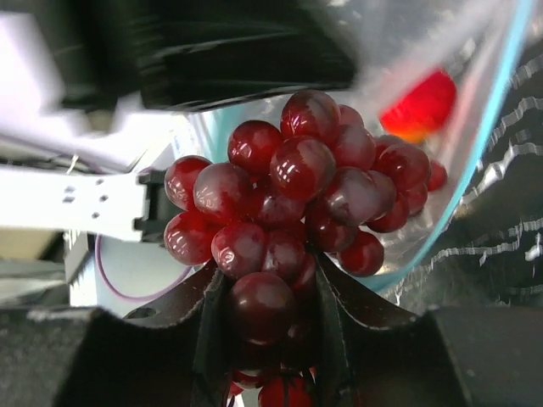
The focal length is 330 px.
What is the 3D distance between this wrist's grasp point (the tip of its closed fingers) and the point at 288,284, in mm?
42

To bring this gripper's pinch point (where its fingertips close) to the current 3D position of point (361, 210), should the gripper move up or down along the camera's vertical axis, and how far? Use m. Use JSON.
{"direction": "up", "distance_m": 0.018}

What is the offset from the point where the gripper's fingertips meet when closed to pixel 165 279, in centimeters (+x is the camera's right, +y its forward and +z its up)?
(-18.1, 40.2, -10.1)

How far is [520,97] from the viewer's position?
0.279m

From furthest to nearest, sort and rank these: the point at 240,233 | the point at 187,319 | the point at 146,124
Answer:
the point at 146,124, the point at 240,233, the point at 187,319

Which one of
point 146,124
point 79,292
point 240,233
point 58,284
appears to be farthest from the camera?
point 58,284

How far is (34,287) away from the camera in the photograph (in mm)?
2132

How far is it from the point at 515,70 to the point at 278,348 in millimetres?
321

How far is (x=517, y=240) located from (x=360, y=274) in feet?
0.668

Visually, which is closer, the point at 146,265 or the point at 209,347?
the point at 209,347

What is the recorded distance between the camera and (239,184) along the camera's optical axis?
0.368 feet

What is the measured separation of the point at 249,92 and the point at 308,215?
51 mm

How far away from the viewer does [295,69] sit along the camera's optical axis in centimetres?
12.3

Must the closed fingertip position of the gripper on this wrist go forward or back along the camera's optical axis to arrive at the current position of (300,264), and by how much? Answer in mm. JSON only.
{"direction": "back", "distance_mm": 39}

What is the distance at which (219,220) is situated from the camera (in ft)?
0.376

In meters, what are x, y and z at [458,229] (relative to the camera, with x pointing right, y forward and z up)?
(0.161, 0.289, -0.019)

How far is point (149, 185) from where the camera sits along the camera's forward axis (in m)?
0.336

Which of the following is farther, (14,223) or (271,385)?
(14,223)

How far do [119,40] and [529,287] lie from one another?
305 mm

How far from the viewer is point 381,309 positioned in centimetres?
7.4

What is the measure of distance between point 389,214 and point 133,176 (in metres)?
0.278

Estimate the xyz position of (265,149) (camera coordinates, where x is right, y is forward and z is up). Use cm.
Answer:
(-0.3, 11.7, 2.0)

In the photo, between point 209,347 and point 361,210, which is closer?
point 209,347

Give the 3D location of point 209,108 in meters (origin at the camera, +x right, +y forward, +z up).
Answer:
(-0.024, 0.122, 0.036)

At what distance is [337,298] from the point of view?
0.084m

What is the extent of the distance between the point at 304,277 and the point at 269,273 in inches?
0.53

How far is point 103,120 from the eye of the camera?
0.322ft
